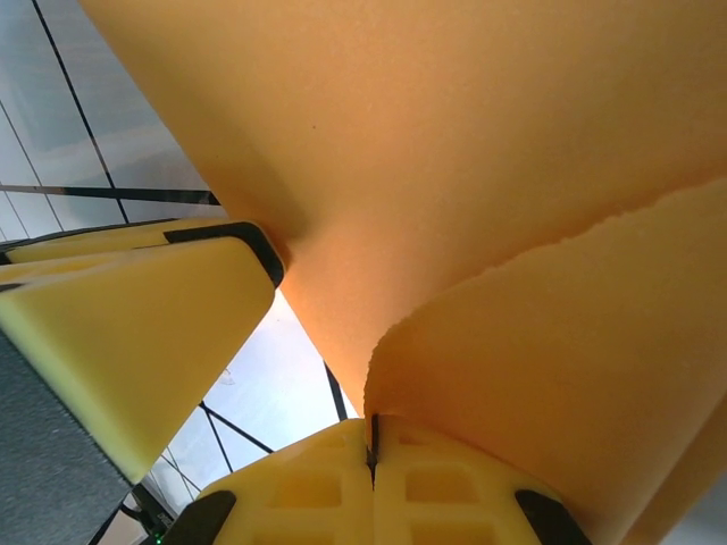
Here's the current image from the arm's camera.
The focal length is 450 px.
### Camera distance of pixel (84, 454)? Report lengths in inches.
Maybe 3 in.

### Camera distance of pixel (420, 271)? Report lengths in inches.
Maybe 3 in.

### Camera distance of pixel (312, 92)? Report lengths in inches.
Maybe 3 in.

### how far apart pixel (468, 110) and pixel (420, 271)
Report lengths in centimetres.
It comes to 3 cm.

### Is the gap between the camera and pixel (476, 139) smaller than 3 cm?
nope

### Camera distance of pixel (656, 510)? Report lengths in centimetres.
It's 7 cm away.

